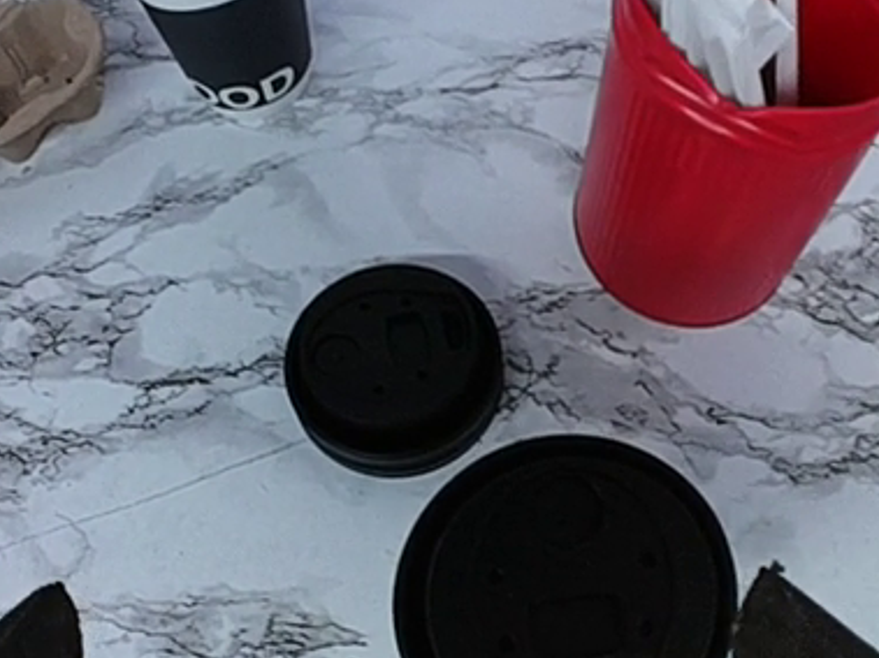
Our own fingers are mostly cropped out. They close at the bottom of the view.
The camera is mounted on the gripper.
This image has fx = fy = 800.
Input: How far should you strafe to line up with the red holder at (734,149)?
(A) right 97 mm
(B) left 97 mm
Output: (A)
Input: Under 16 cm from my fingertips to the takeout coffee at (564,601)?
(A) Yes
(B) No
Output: (A)
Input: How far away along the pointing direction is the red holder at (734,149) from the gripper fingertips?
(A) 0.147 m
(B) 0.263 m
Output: (A)
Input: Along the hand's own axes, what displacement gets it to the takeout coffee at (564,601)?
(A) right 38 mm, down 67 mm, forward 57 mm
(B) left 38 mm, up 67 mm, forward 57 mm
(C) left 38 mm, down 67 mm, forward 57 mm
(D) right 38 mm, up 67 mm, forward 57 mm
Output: (A)
